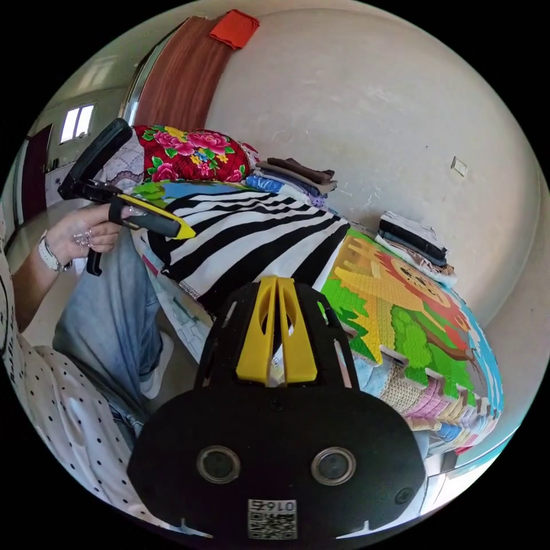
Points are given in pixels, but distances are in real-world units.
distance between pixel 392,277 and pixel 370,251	16.3 cm.
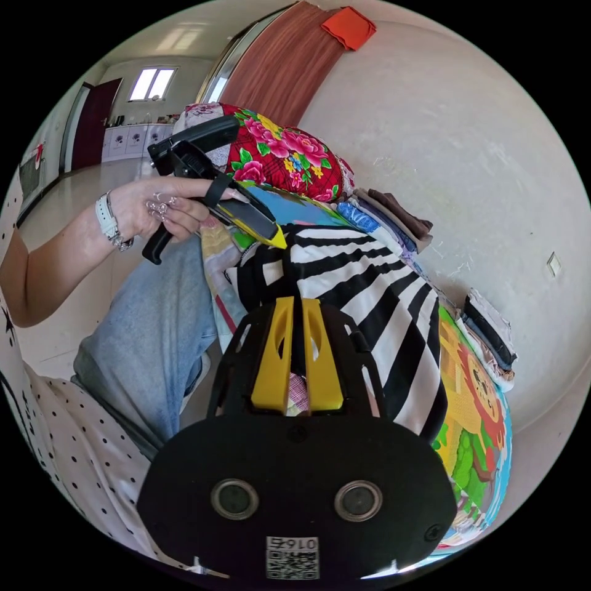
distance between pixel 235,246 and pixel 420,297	54.6 cm.
